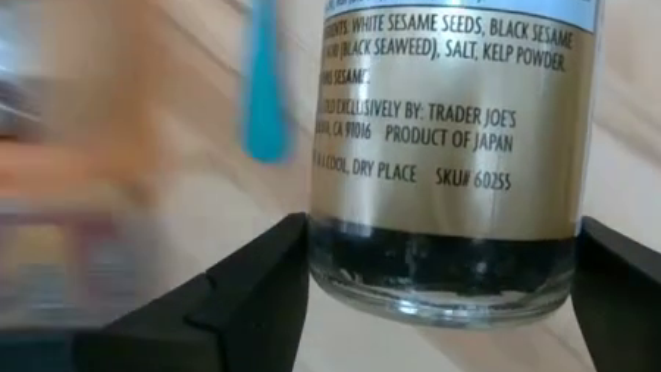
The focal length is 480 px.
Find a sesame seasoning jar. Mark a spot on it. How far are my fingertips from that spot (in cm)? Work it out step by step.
Where the fingertips would meet: pixel (439, 233), depth ~ 10.9 cm
Sesame seasoning jar: pixel (441, 152), depth ~ 8.1 cm
Forward = object depth - fingertip depth = 8.1 - 10.9 = -2.8 cm
Right of the fingertips ~ -0.2 cm
Down from the fingertips ~ -1.8 cm
Distance = sqrt(forward**2 + right**2 + down**2) = sqrt((-2.8)**2 + (-0.2)**2 + (-1.8)**2) = 3.3 cm
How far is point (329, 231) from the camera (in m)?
0.089
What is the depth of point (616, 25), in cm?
18.9
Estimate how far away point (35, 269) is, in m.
0.222
